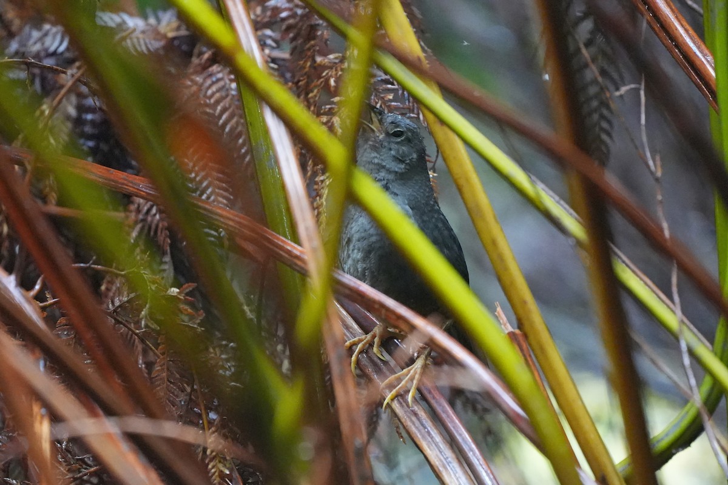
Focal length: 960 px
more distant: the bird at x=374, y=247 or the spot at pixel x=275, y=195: The bird at x=374, y=247.
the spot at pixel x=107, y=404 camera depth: 6 inches.
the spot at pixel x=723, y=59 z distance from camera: 7 inches.
